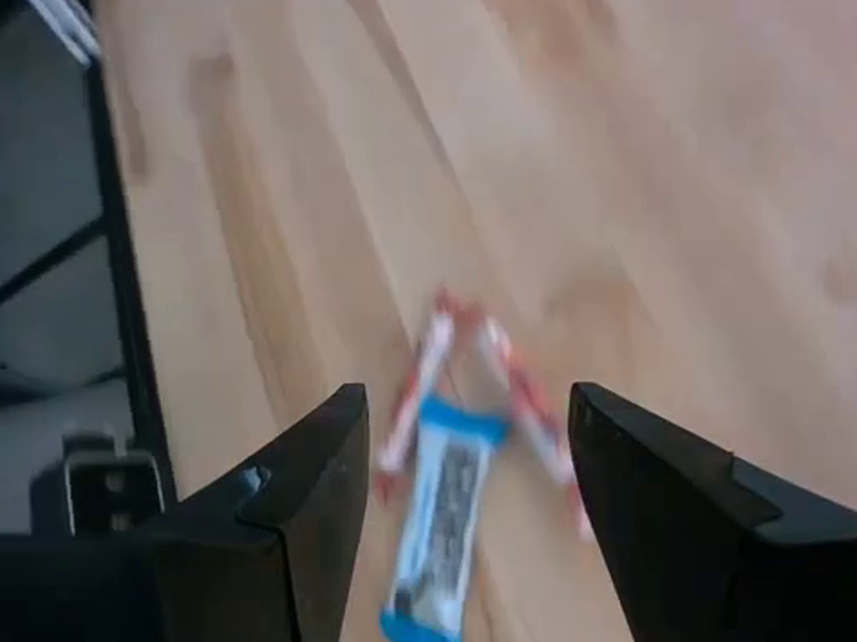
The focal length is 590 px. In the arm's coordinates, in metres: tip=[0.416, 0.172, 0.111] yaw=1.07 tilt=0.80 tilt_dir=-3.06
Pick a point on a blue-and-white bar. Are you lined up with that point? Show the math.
Blue-and-white bar: at (440, 509)
Where the gripper would land if lowered straight down: (617, 447)
Error right in the image ≈ -0.060 m
Error up in the image ≈ -0.020 m
Image right, in the arm's axes = (cos(yaw), sin(yaw)) = (cos(1.07), sin(1.07)) = (0.480, 0.877)
Image up, in the arm's axes = (-sin(yaw), cos(yaw)) = (-0.877, 0.480)
Move = error right · image right + error up · image up = -0.060 · (0.480, 0.877) + (-0.020) · (-0.877, 0.480) = (-0.011, -0.062) m
Goal = tip + move = (0.416, 0.172) + (-0.011, -0.062) = (0.405, 0.110) m
Length of the move = √((-0.011)² + (-0.062)²) = 0.063 m
Lined up (within 0.02 m)? 0.063 ≥ 0.02, so no
